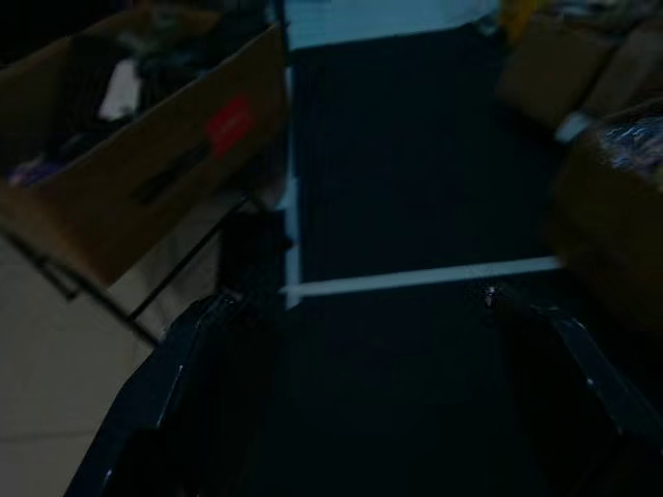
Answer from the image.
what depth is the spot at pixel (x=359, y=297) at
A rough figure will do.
39 inches

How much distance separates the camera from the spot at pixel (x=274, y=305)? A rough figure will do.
40 inches

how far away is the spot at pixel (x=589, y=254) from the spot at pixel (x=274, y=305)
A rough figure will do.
28 inches

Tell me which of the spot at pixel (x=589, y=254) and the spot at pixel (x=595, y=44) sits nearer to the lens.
the spot at pixel (x=589, y=254)

